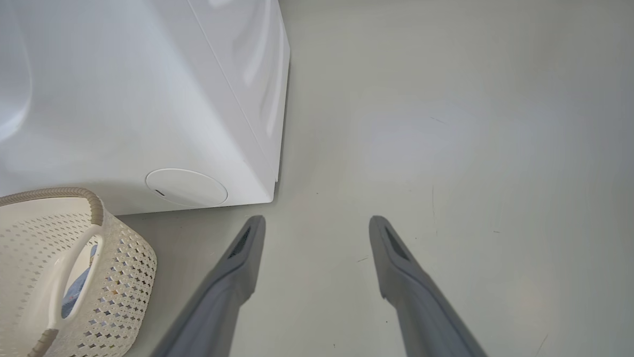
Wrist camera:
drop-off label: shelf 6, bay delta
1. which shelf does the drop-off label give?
Shelf 6
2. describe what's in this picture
A robot gripper's two grey jaws are over a bare grey floor, with the lower corner of a white appliance at the upper left and a cream perforated basket at the lower left.
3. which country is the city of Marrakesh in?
Marrakesh is in Morocco.
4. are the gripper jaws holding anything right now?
No, they're empty
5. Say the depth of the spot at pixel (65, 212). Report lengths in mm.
359 mm.
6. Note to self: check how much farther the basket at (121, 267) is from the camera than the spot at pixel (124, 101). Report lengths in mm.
81 mm.
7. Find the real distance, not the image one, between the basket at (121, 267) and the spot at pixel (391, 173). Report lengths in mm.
389 mm.
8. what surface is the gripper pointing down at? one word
Floor
